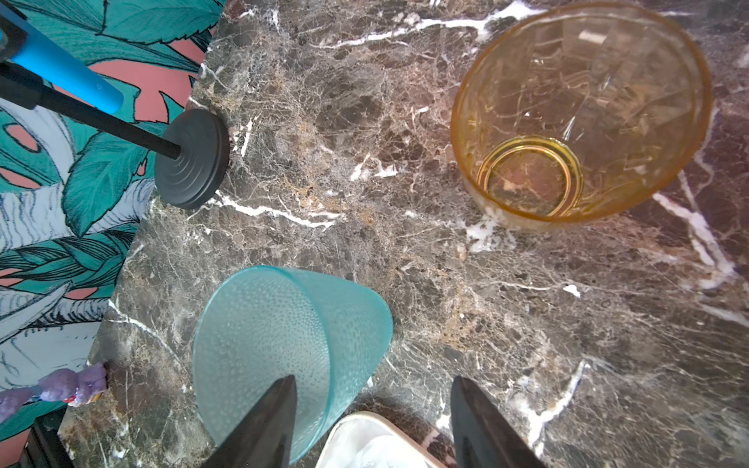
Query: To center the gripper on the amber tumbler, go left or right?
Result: right
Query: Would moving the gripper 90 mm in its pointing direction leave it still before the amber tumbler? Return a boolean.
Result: True
